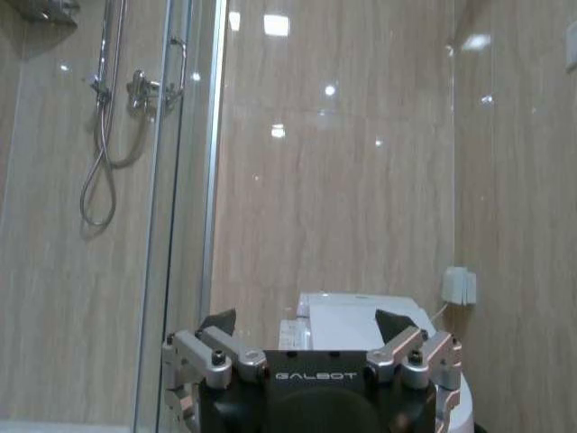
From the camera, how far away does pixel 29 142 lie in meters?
1.260

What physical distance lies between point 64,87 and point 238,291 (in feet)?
3.373

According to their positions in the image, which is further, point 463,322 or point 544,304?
point 463,322

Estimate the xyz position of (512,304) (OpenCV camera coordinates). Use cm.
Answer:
(75.7, 21.8, 99.3)

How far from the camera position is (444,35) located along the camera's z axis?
143.7cm

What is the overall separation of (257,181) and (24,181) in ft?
3.250

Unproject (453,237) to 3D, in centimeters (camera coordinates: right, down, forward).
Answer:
(74.9, 6.3, 134.9)

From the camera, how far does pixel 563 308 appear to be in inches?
32.32

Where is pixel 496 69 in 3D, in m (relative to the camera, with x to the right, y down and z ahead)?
(0.799, -0.437, 1.134)

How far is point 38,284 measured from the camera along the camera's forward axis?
1.210 m

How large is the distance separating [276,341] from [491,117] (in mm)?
1101

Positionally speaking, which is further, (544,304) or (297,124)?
(297,124)

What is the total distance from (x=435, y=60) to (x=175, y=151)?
4.134 feet

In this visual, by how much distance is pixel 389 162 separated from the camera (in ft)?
4.471

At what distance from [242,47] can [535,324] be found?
4.535 ft

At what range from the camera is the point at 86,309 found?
1214 mm

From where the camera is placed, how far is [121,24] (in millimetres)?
1335

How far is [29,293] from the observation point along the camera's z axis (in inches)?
47.43

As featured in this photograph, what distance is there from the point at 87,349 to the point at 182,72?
3.103 ft

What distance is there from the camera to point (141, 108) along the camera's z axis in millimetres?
1310

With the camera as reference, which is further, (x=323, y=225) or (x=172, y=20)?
(x=323, y=225)
